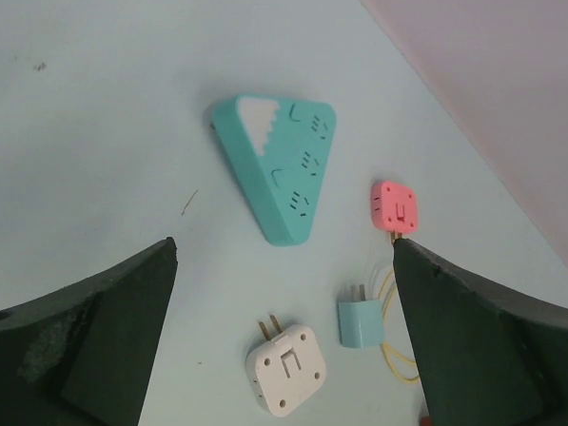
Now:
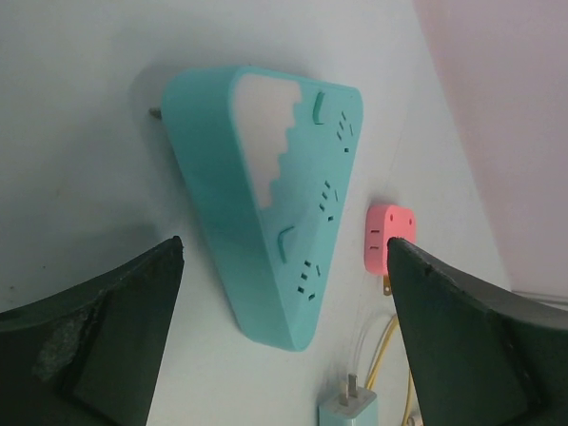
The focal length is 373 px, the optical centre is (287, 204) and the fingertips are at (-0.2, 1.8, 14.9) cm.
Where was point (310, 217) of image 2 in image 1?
[294, 167]
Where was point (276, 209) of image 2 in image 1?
[268, 158]
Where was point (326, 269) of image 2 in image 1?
[314, 202]
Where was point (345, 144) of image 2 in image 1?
[321, 134]
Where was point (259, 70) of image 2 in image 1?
[251, 95]
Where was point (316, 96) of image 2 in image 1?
[291, 106]
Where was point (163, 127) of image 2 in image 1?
[220, 133]
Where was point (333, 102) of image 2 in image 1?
[306, 110]
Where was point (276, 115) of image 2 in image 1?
[263, 115]
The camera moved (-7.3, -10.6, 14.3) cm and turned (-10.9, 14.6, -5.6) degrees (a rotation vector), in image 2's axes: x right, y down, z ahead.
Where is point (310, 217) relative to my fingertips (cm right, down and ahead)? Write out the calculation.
Match in image 1: (294, 167)
Lens distortion: small
Corrected for the turn = (294, 167) rotated by (10.9, -14.6, 5.6) degrees = (203, 87)
Parallax in y = 87 - 217 = -130 px
Pixels from centre = 87 - 204 = -117 px
Depth = (focal length * move down - pixels from centre * move ahead) / parallax = (373 * (-10.6) - (-117) * 14.3) / (-130) = (-3953.8 - (-1673.1)) / (-130) = -2280.7 / (-130) = 17.5 cm
Right of the camera = (x - centre x) * depth / focal length = (310 - 287) * 17.5 / 373 = 1.1 cm
Down from the camera = (y - centre y) * depth / focal length = (217 - 204) * 17.5 / 373 = 0.6 cm
From the fingertips = (right, down, depth) - fingertips = (1.1, 0.6, 17.5) - (-0.2, 1.8, 14.9) = (1.3, -1.2, 2.6) cm
Would closing now pinch that exact spot? no
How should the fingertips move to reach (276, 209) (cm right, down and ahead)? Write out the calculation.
Match in image 1: (268, 158)
Lens distortion: small
Corrected for the turn = (268, 158) rotated by (10.9, -14.6, 5.6) degrees = (175, 72)
Parallax in y = 72 - 209 = -137 px
Pixels from centre = 72 - 204 = -132 px
Depth = (focal length * move down - pixels from centre * move ahead) / parallax = (373 * (-10.6) - (-132) * 14.3) / (-137) = (-3953.8 - (-1887.6)) / (-137) = -2066.2 / (-137) = 15.1 cm
Right of the camera = (x - centre x) * depth / focal length = (276 - 287) * 15.1 / 373 = -0.4 cm
Down from the camera = (y - centre y) * depth / focal length = (209 - 204) * 15.1 / 373 = 0.2 cm
From the fingertips = (right, down, depth) - fingertips = (-0.4, 0.2, 15.1) - (-0.2, 1.8, 14.9) = (-0.2, -1.6, 0.2) cm
Would closing now pinch that exact spot? maybe
